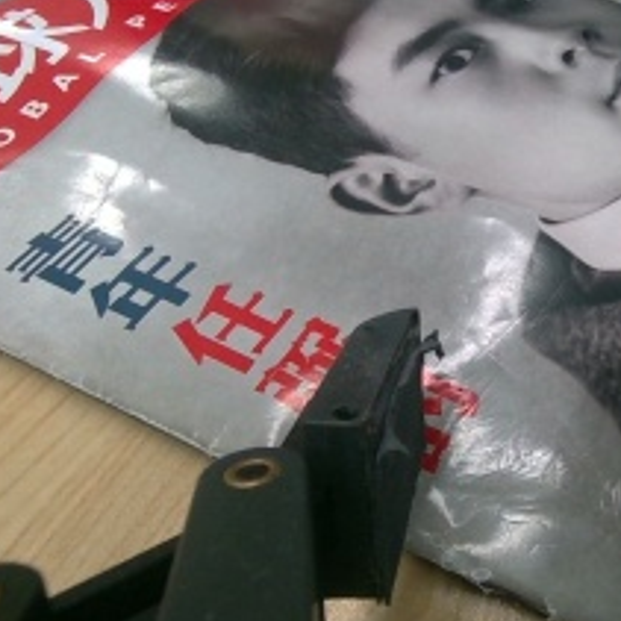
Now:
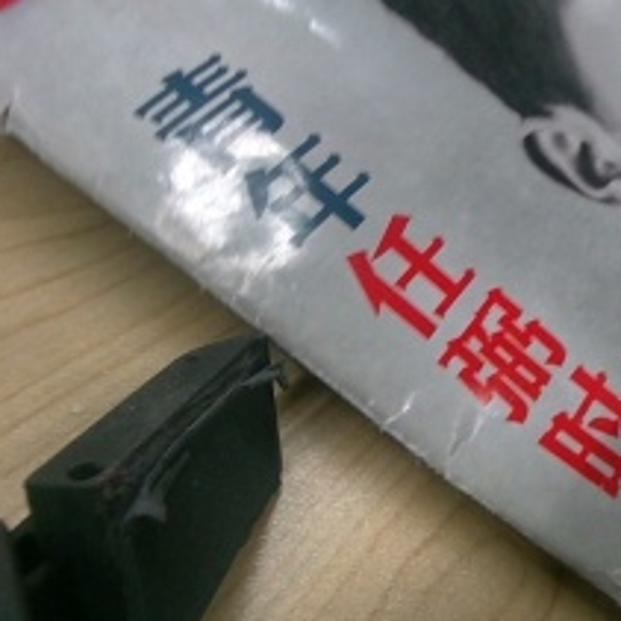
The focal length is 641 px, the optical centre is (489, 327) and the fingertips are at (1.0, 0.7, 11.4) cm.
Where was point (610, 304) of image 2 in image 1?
[426, 296]
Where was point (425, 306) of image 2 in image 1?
[243, 348]
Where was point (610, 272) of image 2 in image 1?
[424, 268]
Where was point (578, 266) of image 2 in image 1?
[391, 274]
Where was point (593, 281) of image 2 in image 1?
[407, 282]
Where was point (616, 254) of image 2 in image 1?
[429, 252]
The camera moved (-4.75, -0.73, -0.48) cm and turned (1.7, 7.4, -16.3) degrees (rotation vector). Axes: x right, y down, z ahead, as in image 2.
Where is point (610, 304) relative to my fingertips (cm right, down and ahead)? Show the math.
Match in image 1: (426, 296)
Lens distortion: small
With the camera's turn undone = (426, 296) rotated by (-1.7, -7.4, 16.3) degrees = (351, 286)
Disparity in x = 351 - 610 = -259 px
Pixels from centre = 351 - 489 = -138 px
Depth = (focal length * move right - pixels from centre * move ahead) / disparity = (641 * (-4.75) - (-138) * (-0.48)) / (-259) = (-3044.75 - 66.24) / (-259) = -3110.99 / (-259) = 12.0 cm
Right of the camera = (x - centre x) * depth / focal length = (610 - 489) * 12.0 / 641 = 2.3 cm
Down from the camera = (y - centre y) * depth / focal length = (304 - 327) * 12.0 / 641 = -0.4 cm
From the fingertips = (right, down, depth) - fingertips = (2.3, -0.4, 12.0) - (1.0, 0.7, 11.4) = (1.3, -1.1, 0.6) cm
Is that point where the fingertips would close? maybe
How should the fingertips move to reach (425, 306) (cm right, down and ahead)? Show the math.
Match in image 1: (243, 348)
Lens distortion: small
With the camera's turn undone = (243, 348) rotated by (-1.7, -7.4, 16.3) degrees = (145, 282)
Disparity in x = 145 - 425 = -280 px
Pixels from centre = 145 - 489 = -344 px
Depth = (focal length * move right - pixels from centre * move ahead) / disparity = (641 * (-4.75) - (-344) * (-0.48)) / (-280) = (-3044.75 - 165.12) / (-280) = -3209.87 / (-280) = 11.5 cm
Right of the camera = (x - centre x) * depth / focal length = (425 - 489) * 11.5 / 641 = -1.1 cm
Down from the camera = (y - centre y) * depth / focal length = (306 - 327) * 11.5 / 641 = -0.4 cm
From the fingertips = (right, down, depth) - fingertips = (-1.1, -0.4, 11.5) - (1.0, 0.7, 11.4) = (-2.1, -1.1, 0.1) cm
Is that point where the fingertips would close? maybe
